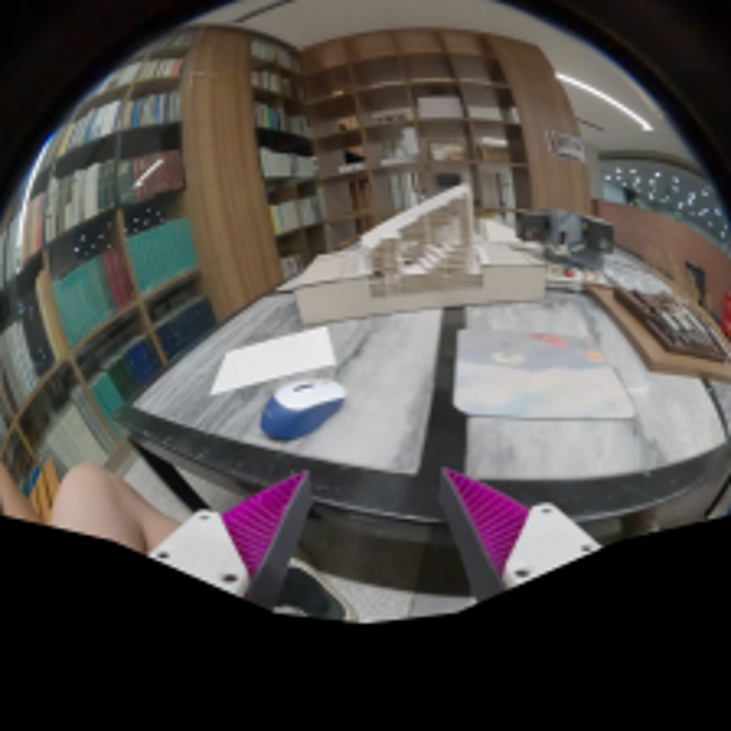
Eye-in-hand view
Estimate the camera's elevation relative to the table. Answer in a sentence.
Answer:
The lens's height over the table is 21.8 centimetres.
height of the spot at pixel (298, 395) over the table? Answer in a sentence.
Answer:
Measured up from the table, the spot at pixel (298, 395) is at 3.4 centimetres.
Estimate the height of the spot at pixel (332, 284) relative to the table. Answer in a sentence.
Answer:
Measured up from the table, the spot at pixel (332, 284) is at 8.1 centimetres.
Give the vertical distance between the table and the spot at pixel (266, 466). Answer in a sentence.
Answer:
Relative to the table, the height of the spot at pixel (266, 466) is 0.0 centimetres.
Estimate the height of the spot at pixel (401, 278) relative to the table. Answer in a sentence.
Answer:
Measured up from the table, the spot at pixel (401, 278) is at 7.4 centimetres.
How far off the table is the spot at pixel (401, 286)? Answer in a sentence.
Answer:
Relative to the table, the height of the spot at pixel (401, 286) is 5.6 centimetres.
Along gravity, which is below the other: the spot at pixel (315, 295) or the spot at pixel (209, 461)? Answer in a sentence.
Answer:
The one that's lower is the spot at pixel (209, 461).
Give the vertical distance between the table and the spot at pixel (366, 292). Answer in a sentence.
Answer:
The spot at pixel (366, 292) is 5.4 centimetres above the table.
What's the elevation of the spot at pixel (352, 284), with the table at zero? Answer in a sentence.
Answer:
Measured up from the table, the spot at pixel (352, 284) is at 7.5 centimetres.
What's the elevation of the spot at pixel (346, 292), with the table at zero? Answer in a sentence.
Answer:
The spot at pixel (346, 292) is 5.9 centimetres above the table.
